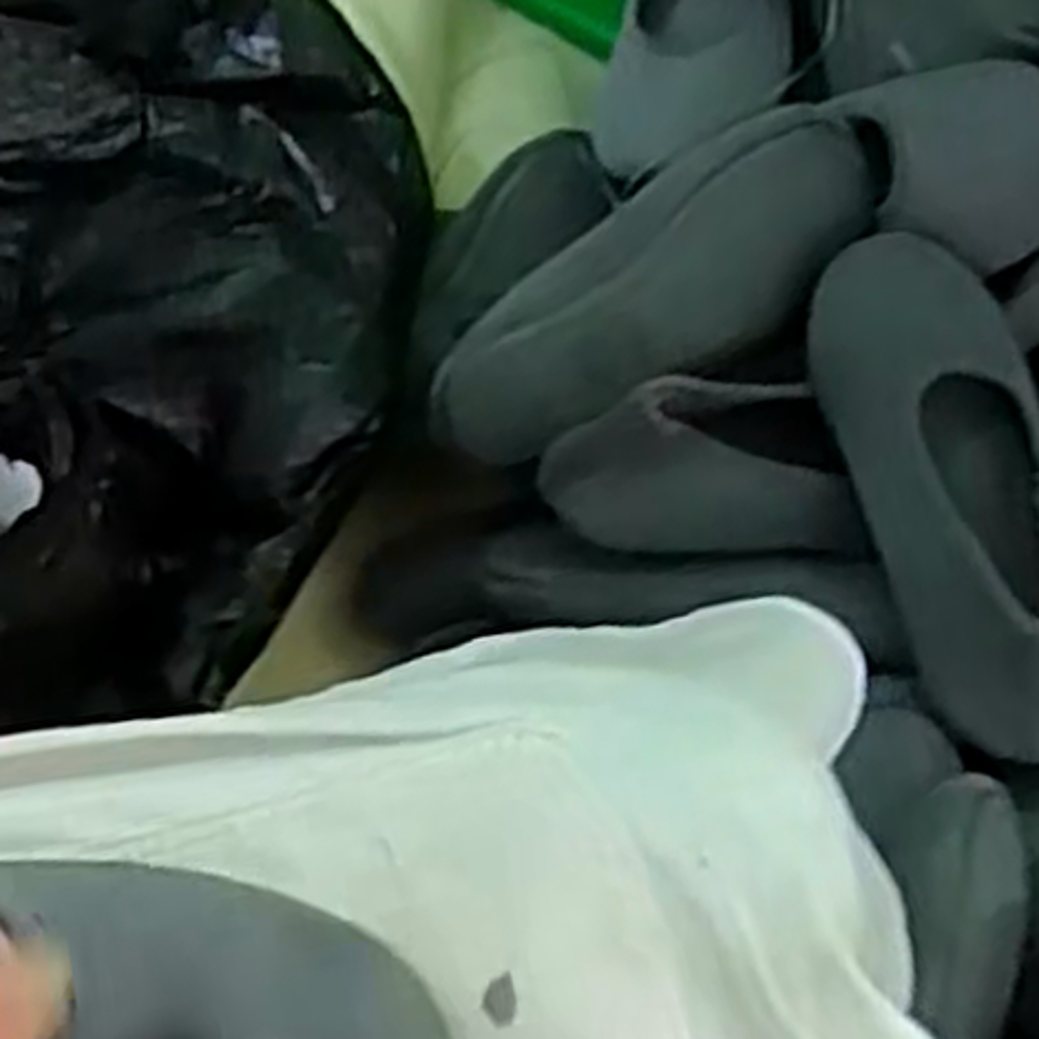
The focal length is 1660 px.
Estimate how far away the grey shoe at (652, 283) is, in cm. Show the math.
Opposite edges: (450, 443), (858, 137)
Real size across the line of sight ≈ 23.9 cm
Size in pixels = √((858 - 450)² + (443 - 137)²) = 510 px
Depth = focal length × real size / size in pixels = 1660 × 23.9 / 510 = 77.8 cm
